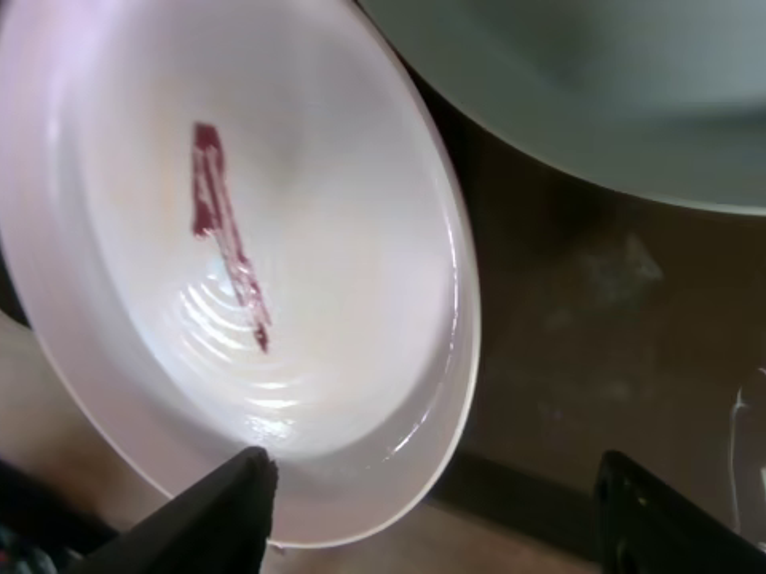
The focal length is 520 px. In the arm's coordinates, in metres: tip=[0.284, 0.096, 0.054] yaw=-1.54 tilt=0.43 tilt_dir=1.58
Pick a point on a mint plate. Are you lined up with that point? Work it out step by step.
Mint plate: at (691, 96)
Where the gripper would land: (525, 326)
Error right in the image ≈ 0.032 m
Error up in the image ≈ 0.063 m
Image right, in the arm's axes = (cos(yaw), sin(yaw)) = (cos(-1.54), sin(-1.54)) = (0.031, -1.000)
Image up, in the arm's axes = (-sin(yaw), cos(yaw)) = (1.000, 0.031)
Move = error right * image right + error up * image up = 0.032 * (0.031, -1.000) + 0.063 * (1.000, 0.031) = (0.064, -0.030) m
Target = tip + move = (0.284, 0.096) + (0.064, -0.030) = (0.348, 0.066) m
Length of the move = sqrt(0.064^2 + (-0.030)^2) = 0.071 m
Lined up (within 0.02 m)? 0.071 >= 0.02, so no
